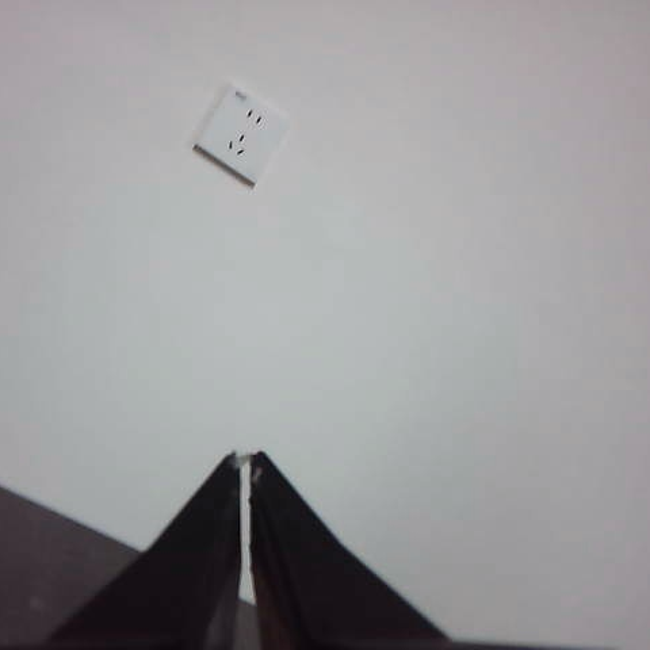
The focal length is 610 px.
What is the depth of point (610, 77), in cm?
78.6
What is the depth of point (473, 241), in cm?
79.2
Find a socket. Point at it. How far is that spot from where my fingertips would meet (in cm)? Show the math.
Where the fingertips would meet: pixel (250, 473), depth ≈ 12.3 cm
Socket: pixel (243, 132), depth ≈ 72.6 cm
Forward = object depth - fingertip depth = 72.6 - 12.3 = 60.3 cm
Right of the fingertips ≈ -0.4 cm
Down from the fingertips ≈ -25.8 cm
Total distance = √(forward² + right² + down²) = √(60.3² + (-0.4)² + (-25.8)²) = 65.6 cm
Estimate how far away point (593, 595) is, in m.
0.889
